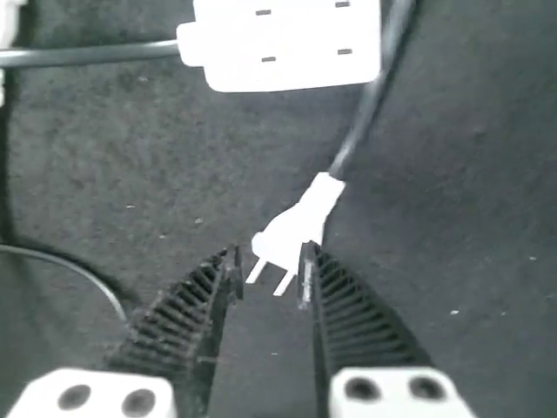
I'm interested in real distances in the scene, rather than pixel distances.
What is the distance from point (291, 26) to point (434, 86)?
55mm

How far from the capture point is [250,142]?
0.462 ft

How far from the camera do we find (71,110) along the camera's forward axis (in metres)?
0.138

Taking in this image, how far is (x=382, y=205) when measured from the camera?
0.489 ft

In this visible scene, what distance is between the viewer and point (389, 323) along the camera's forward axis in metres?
0.092

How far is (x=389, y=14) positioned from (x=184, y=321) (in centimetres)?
10.7

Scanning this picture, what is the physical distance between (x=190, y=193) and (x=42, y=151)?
5.5 centimetres

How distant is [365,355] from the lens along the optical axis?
8.5 centimetres

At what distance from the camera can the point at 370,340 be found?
0.088m

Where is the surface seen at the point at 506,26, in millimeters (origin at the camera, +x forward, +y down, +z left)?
(122, -55, -72)

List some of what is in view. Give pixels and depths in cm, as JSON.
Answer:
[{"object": "nearby outlet socket", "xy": [278, 44], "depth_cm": 10.8}, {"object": "worktop", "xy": [452, 174], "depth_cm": 14.3}, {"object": "two-prong plug", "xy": [295, 225], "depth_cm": 15.3}]

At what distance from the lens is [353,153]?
141mm

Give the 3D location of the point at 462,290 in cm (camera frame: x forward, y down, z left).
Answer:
(16.4, 3.6, -7.8)

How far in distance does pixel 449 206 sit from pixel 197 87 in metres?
0.101

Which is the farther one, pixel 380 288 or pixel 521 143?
pixel 380 288

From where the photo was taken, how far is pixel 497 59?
12.6 cm

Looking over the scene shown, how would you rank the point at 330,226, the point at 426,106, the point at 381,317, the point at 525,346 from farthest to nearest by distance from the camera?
the point at 525,346 > the point at 330,226 > the point at 426,106 > the point at 381,317
